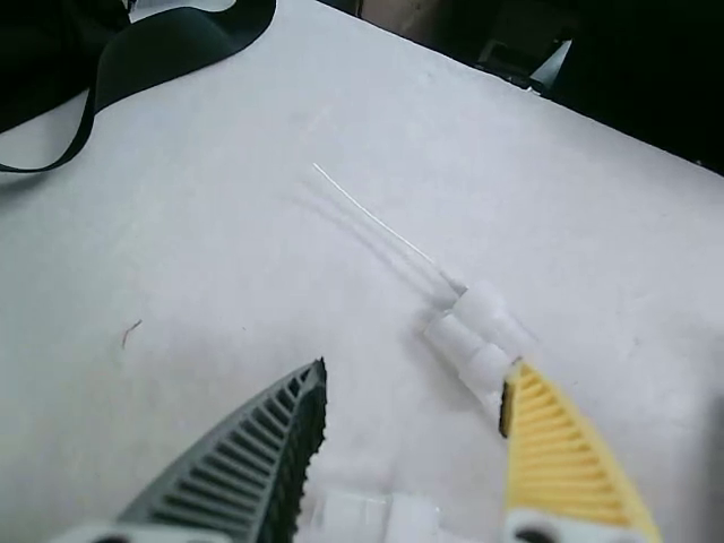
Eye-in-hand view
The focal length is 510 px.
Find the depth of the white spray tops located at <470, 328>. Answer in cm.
24.3 centimetres
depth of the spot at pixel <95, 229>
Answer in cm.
25.0 centimetres
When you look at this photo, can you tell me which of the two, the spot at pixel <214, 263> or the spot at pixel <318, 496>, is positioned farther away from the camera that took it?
the spot at pixel <214, 263>
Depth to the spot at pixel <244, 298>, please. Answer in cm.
24.1 centimetres
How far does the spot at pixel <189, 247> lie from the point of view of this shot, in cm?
25.4 centimetres
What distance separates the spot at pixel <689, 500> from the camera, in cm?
21.9 centimetres
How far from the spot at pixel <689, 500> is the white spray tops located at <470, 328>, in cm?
11.7 centimetres
